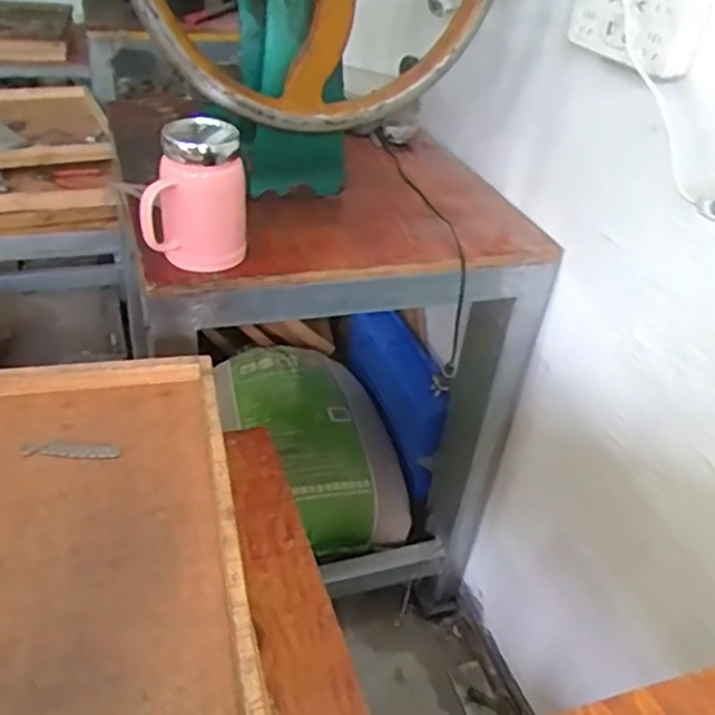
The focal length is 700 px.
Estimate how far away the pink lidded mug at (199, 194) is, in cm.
71.9
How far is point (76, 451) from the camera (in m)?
0.57
